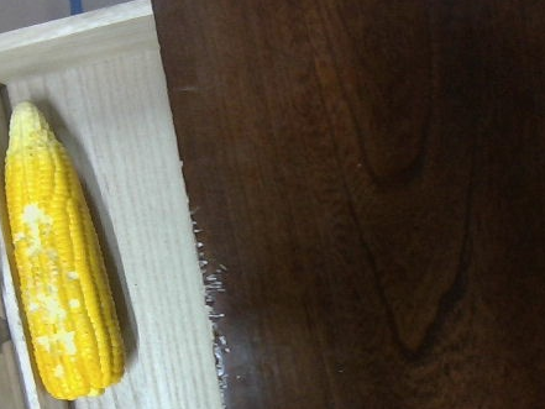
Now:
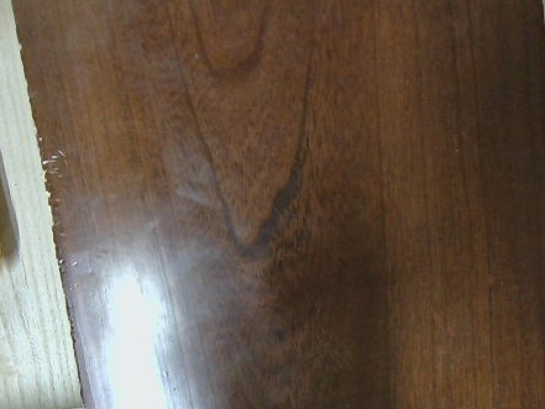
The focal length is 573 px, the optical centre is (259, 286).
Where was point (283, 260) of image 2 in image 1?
[449, 362]
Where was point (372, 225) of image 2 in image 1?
[538, 324]
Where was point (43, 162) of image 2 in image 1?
[204, 276]
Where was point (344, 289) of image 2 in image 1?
[512, 390]
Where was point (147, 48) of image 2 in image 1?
[308, 159]
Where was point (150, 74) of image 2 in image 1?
[311, 185]
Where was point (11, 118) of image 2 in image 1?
[129, 216]
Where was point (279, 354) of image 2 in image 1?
out of view
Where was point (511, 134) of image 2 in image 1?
out of view
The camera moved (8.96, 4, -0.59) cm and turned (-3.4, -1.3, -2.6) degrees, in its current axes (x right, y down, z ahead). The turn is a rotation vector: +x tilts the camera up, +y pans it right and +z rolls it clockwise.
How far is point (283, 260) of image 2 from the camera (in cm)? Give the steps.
Match in image 1: (449, 362)
Lens distortion: small
With the camera's turn undone = (449, 362) rotated by (3.4, 1.3, 2.6) degrees = (459, 337)
Shift in x = 459 - 283 = 176 px
Pixels from centre = 459 - 259 = 200 px
Depth = (focal length * move right - pixels from centre * move ahead) / shift = (573 * 8.96 - 200 * (-0.59)) / 176 = (5134.08 - (-118)) / 176 = 5252.08 / 176 = 29.8 cm
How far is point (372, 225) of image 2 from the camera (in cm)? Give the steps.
Match in image 1: (538, 324)
Lens distortion: small
With the camera's turn undone = (538, 324) rotated by (3.4, 1.3, 2.6) degrees = (552, 303)
Shift in x = 552 - 372 = 180 px
Pixels from centre = 552 - 259 = 293 px
Depth = (focal length * move right - pixels from centre * move ahead) / shift = (573 * 8.96 - 293 * (-0.59)) / 180 = (5134.08 - (-172.87)) / 180 = 5306.95 / 180 = 29.5 cm
